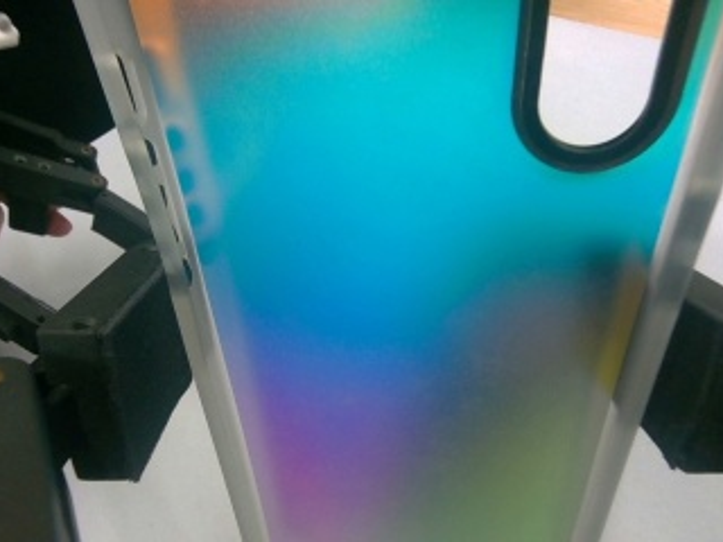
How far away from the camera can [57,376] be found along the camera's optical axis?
0.068 m

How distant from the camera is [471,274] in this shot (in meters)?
0.066

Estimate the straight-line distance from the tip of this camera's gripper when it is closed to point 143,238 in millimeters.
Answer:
182

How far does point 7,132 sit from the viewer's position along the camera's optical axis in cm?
23.1

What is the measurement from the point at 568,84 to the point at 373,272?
1.085 feet

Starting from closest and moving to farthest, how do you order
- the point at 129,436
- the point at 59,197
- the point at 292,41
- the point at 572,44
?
the point at 292,41 < the point at 129,436 < the point at 59,197 < the point at 572,44

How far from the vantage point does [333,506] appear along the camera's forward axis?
9.1 cm

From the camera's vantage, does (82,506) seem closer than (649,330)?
No

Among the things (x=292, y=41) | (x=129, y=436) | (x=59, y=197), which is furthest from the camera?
(x=59, y=197)

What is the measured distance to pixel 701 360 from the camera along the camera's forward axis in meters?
0.073

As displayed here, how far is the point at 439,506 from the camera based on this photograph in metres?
0.090

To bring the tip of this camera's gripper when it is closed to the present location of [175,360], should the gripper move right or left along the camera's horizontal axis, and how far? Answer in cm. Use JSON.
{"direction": "left", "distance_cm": 3.9}

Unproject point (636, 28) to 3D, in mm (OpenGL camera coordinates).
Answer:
(218, 193, -391)

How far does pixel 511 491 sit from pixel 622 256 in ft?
0.156

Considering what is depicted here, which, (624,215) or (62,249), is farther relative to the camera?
(62,249)

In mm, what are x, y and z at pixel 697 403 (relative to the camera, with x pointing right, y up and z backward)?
(50, -20, -74)

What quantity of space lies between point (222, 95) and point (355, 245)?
0.079 ft

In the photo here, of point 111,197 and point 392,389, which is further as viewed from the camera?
point 111,197

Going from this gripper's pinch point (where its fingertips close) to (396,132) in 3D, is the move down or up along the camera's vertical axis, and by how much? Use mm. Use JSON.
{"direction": "up", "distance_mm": 23}

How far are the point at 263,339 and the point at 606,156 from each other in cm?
5.2

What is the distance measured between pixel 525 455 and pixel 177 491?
202 millimetres

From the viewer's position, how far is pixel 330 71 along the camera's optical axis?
5.4 centimetres

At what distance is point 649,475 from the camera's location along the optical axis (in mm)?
187

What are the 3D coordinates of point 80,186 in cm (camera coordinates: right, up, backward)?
(-13.6, 4.1, -23.4)

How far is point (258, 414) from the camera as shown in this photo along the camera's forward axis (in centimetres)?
8.1

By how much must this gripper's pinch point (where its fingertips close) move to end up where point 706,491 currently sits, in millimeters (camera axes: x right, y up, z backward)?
(119, -74, -68)

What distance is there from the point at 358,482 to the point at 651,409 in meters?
0.052
